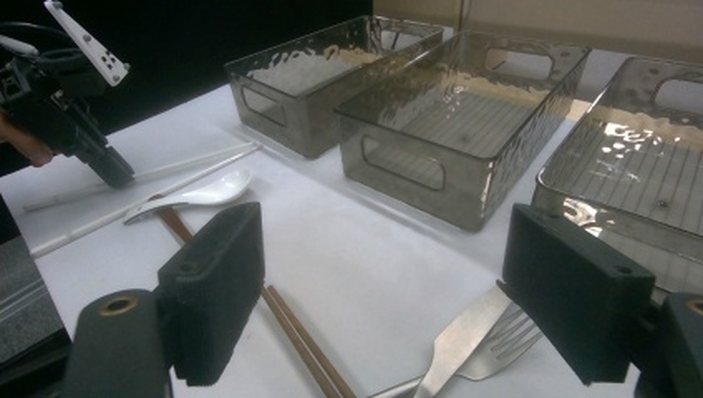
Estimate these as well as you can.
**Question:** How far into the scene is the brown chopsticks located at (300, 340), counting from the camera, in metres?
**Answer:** roughly 0.243 metres

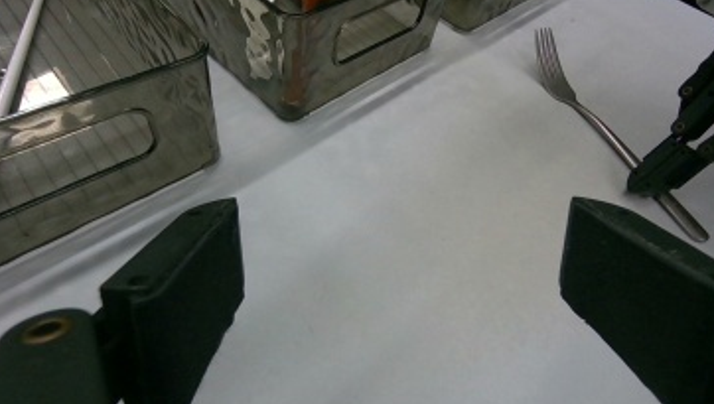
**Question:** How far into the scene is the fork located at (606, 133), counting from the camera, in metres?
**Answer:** roughly 0.307 metres

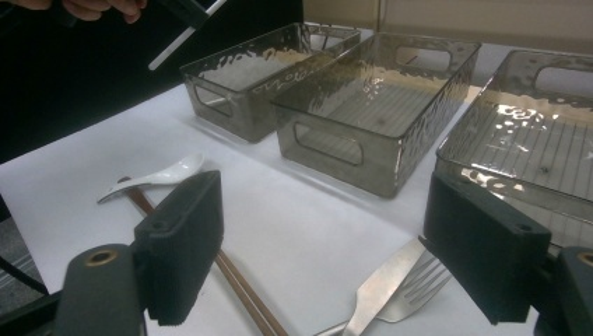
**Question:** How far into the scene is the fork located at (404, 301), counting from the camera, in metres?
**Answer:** roughly 0.225 metres

